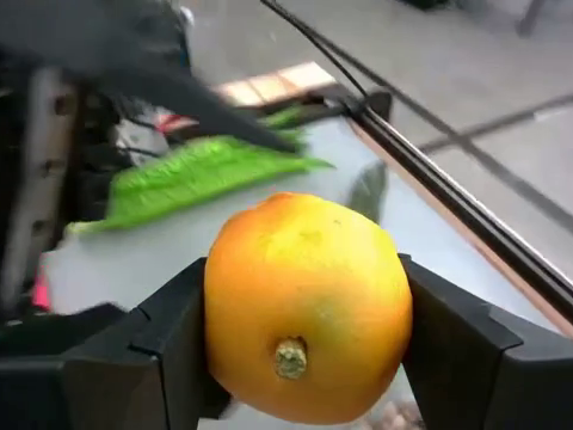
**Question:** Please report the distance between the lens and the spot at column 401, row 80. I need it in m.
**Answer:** 2.32 m.

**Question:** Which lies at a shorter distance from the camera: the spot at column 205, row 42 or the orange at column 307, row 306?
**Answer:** The orange at column 307, row 306.

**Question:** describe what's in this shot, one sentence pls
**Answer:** A black gripper holds a round yellow-orange fruit or vegetable with a stem stub above a pale surface, with a blurry long green item behind it and a grey floor beyond.

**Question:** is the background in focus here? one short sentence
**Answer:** No, the background is blurry while the round item in the gripper is fairly sharp.

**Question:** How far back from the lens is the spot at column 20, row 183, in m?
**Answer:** 0.12 m.

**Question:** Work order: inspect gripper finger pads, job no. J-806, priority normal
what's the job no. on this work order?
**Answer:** J-806

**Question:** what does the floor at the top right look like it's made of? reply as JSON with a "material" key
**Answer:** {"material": "tile"}

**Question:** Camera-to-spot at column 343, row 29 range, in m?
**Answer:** 2.84 m.

